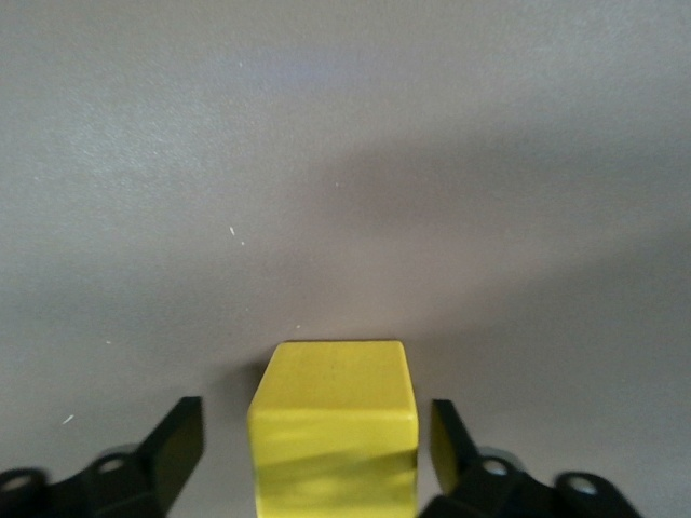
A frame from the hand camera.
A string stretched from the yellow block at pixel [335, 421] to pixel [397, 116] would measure 103 millimeters.
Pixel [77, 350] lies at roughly 173 millimeters from the camera.
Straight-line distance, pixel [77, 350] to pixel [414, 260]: 144 millimeters.
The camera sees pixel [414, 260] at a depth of 160 millimeters.
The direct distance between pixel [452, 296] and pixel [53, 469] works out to 195 millimeters.
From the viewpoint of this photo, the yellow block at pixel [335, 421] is 123 millimeters away.
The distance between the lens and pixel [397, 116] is 147 millimeters.
